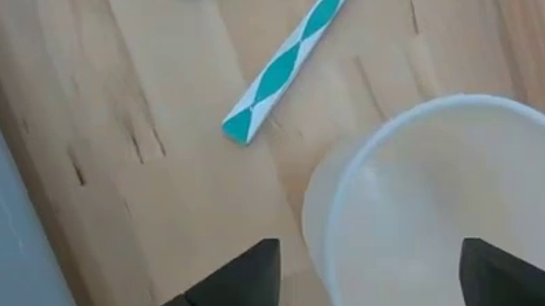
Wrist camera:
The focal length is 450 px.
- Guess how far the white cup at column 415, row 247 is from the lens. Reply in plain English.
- About 0.217 m from the camera.
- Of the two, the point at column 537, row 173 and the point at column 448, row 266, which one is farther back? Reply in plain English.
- The point at column 448, row 266, by depth.
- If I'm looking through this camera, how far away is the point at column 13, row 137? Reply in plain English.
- The depth is 0.212 m.
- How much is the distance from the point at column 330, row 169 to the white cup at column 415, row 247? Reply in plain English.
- Straight line: 0.062 m.
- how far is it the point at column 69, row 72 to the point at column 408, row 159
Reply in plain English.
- roughly 0.161 m
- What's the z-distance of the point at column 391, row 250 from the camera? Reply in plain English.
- It's roughly 0.217 m from the lens.
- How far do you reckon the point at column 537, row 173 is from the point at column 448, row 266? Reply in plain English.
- Somewhere around 0.092 m.
